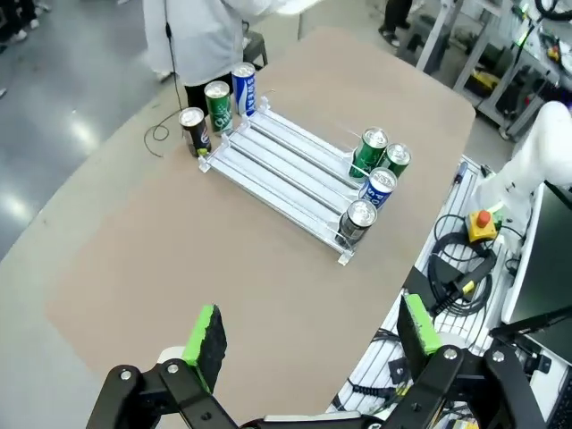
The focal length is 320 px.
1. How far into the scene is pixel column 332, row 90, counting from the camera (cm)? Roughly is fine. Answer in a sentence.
Seen from the camera, pixel column 332, row 90 lies at a depth of 83 centimetres.
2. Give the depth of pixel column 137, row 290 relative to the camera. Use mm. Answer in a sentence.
From the viewpoint of this photo, pixel column 137, row 290 is 581 millimetres away.
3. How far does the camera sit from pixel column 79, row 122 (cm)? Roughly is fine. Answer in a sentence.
Looking through the camera, pixel column 79, row 122 is about 185 centimetres away.
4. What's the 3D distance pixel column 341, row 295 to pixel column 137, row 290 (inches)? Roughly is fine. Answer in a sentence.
From pixel column 341, row 295 to pixel column 137, row 290 it is 16 inches.
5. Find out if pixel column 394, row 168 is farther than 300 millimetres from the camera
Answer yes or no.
yes
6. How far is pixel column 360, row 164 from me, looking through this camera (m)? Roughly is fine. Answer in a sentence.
Seen from the camera, pixel column 360, row 164 lies at a depth of 0.65 metres.
